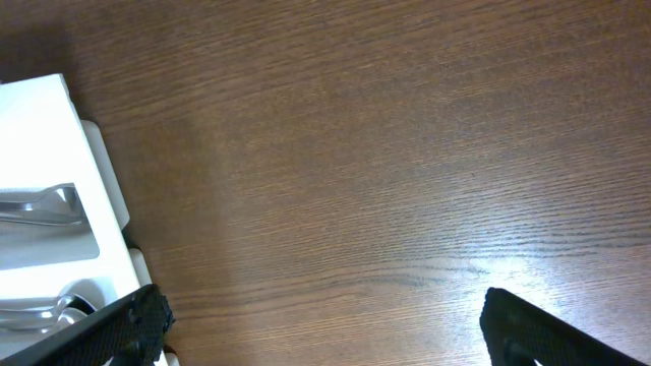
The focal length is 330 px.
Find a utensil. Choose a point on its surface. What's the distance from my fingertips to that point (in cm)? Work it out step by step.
Where the fingertips would meet: pixel (321, 302), depth ≈ 9.5 cm
Utensil: pixel (51, 207), depth ≈ 25.9 cm
Ahead = object depth - fingertip depth = 25.9 - 9.5 = 16.4 cm
Right of the fingertips ≈ -21.5 cm
Down from the fingertips ≈ -1.4 cm
Straight-line distance = √(ahead² + right² + down²) = √(16.4² + (-21.5)² + (-1.4)²) = 27.1 cm
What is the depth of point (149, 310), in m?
0.085
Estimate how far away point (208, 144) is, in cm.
24.1
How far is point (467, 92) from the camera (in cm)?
21.9
